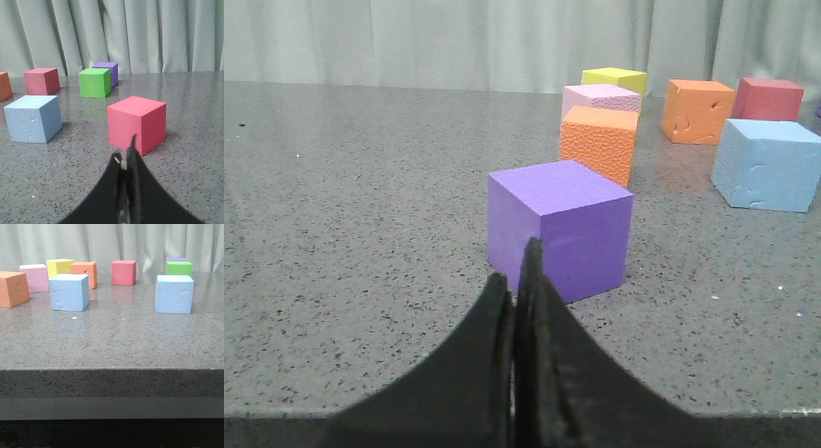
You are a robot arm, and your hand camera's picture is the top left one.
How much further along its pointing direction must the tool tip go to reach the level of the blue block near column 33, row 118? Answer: 220 millimetres
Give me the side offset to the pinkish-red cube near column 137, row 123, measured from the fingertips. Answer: Right: 17 millimetres
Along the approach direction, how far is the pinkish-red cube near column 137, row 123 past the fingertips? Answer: 167 millimetres
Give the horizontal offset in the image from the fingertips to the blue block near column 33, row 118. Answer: Left: 134 millimetres
